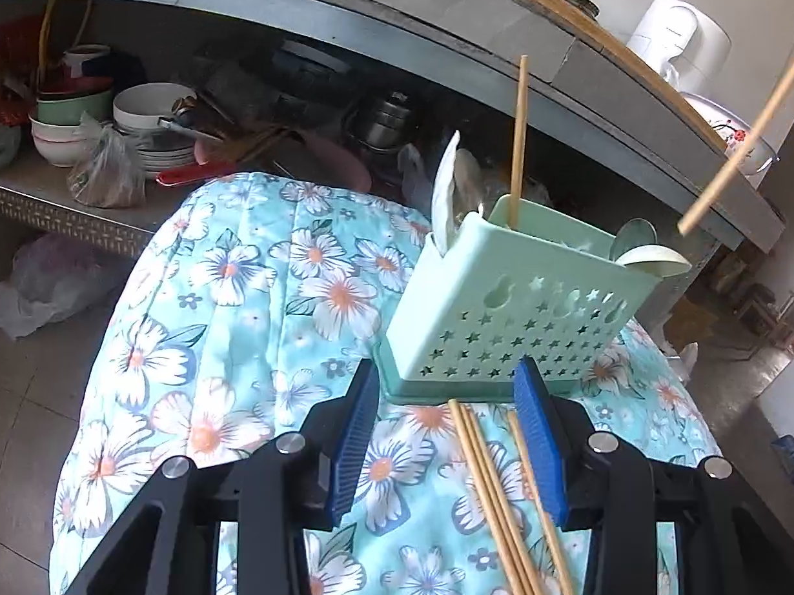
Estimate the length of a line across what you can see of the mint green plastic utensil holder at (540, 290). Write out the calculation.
True size ≈ 16.0 cm
Edge pixels: (476, 401), (564, 215)
Size in pixels = √((564 − 476)² + (401 − 215)²) = 206 px
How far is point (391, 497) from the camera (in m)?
0.198
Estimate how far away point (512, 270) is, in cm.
22.2
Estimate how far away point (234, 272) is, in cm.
26.8
